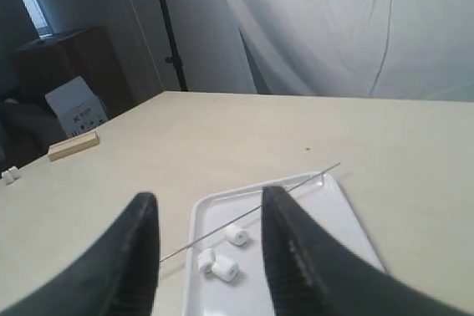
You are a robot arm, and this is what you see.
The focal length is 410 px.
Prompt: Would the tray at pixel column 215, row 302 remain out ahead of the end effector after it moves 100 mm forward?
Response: Yes

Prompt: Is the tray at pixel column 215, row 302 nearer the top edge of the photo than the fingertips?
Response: No

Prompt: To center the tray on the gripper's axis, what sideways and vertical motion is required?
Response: Right: 11 mm, down: 253 mm

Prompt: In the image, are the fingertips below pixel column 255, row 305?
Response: No

